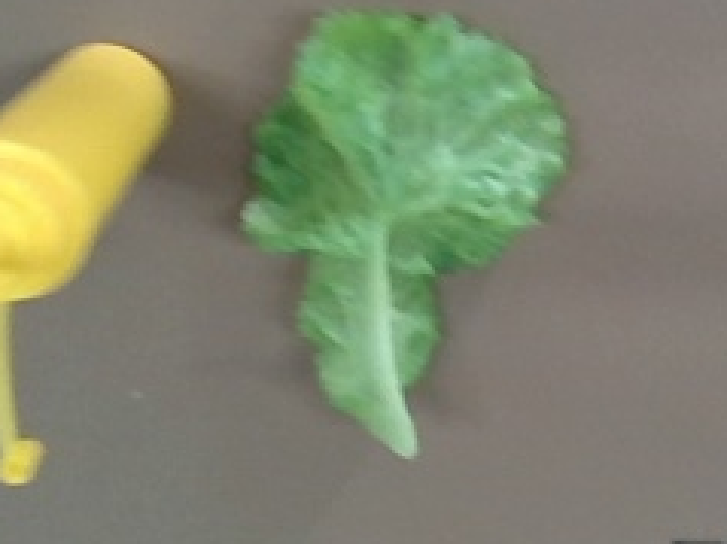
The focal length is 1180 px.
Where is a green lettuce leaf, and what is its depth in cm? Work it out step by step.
Pixel: (415, 138)
Edges: (309, 339), (475, 32)
Apparent size = sqrt((475 - 309)**2 + (339 - 32)**2) = 349 px
Actual size ~ 13.8 cm
Distance from the camera = focal length * actual size / apparent size = 1180 * 13.8 / 349 = 46.7 cm
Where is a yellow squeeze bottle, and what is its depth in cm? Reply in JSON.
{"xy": [16, 199], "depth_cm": 31.7}
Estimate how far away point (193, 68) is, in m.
0.455
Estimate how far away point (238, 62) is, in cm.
45.4
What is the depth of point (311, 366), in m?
0.495
